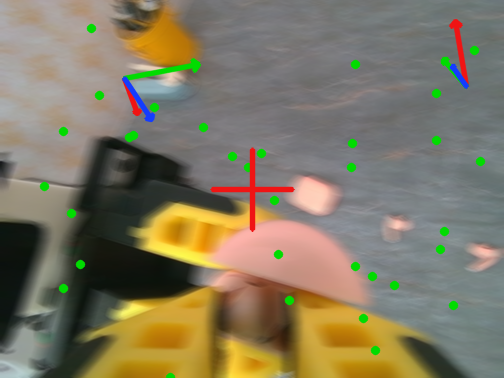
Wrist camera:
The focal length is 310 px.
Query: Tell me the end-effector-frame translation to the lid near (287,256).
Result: 0.8 cm to the right, then 1.9 cm up, then 0.2 cm back.
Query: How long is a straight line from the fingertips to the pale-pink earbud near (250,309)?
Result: 0.7 cm.
